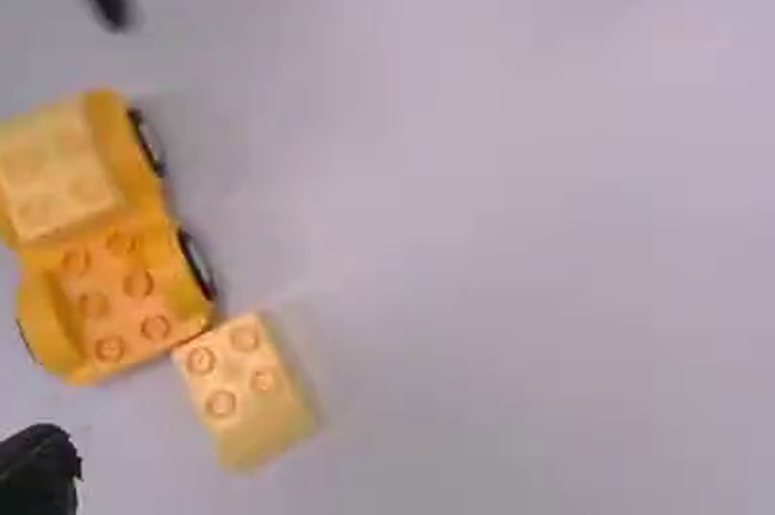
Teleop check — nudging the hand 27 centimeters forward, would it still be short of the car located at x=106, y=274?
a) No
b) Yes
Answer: a
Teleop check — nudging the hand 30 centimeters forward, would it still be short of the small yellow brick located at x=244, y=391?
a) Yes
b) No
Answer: b
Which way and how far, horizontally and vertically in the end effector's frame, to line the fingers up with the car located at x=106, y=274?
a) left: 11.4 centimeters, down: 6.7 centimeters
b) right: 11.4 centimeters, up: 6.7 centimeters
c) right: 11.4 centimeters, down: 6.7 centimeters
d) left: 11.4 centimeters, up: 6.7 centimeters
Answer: a
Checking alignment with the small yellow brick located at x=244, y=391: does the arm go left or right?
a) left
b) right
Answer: a
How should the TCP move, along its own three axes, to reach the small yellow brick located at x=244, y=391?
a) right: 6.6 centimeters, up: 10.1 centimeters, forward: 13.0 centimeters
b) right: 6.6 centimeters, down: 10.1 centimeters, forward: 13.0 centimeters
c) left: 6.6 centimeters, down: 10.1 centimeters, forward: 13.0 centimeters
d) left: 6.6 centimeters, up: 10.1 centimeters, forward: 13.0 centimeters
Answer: c
